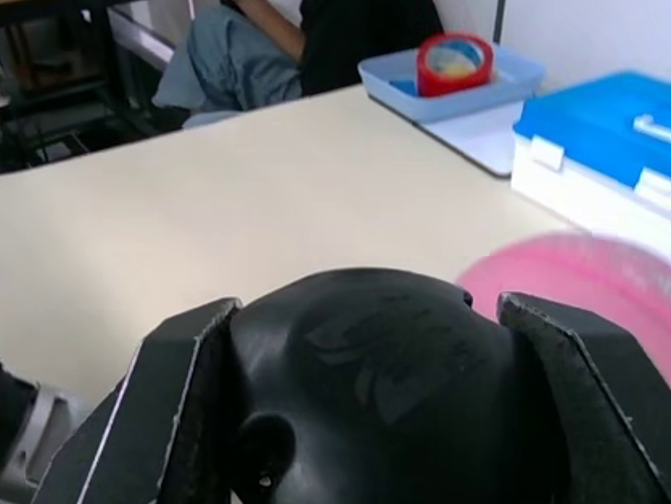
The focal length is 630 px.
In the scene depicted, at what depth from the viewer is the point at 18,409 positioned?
310 mm

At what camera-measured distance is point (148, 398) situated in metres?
0.067

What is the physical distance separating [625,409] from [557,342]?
0.050ft

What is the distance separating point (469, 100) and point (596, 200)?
11.38 inches

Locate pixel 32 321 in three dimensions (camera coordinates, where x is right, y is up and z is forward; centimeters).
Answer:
(-26.6, -6.1, 53.5)

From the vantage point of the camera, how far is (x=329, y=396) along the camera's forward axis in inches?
2.90

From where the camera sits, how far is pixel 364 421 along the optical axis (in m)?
0.072

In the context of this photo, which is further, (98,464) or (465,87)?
(465,87)

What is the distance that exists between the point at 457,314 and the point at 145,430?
0.145 feet

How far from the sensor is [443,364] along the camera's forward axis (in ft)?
0.254

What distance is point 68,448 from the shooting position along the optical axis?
0.063 meters

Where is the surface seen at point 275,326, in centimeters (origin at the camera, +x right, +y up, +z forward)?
(-0.8, -1.0, 8.3)

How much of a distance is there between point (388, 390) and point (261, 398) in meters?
0.016

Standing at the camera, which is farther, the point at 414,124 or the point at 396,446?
the point at 414,124

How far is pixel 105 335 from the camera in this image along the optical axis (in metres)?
0.520

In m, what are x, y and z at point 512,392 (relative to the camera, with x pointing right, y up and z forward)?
(0.022, -0.018, 0.079)

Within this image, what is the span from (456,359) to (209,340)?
0.103ft

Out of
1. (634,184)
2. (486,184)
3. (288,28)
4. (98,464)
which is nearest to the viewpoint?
(98,464)

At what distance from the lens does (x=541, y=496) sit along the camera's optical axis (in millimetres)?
77

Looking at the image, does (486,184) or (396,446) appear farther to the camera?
(486,184)

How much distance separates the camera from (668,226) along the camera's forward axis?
55.6 centimetres

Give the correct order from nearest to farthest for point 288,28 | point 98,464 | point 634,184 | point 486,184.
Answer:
point 98,464
point 634,184
point 486,184
point 288,28

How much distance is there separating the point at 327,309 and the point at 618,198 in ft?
1.881
